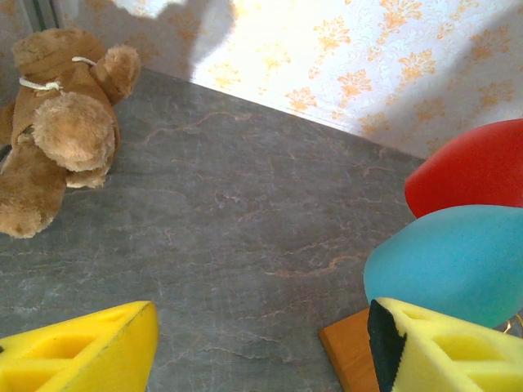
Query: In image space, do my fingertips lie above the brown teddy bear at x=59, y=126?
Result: No.
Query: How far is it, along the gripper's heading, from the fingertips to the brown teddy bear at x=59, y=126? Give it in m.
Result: Approx. 0.186 m.
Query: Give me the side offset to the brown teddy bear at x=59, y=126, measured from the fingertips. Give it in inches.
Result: Estimate: 6.5 in left.
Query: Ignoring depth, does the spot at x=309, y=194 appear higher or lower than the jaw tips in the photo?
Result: The spot at x=309, y=194 is higher in the photo.
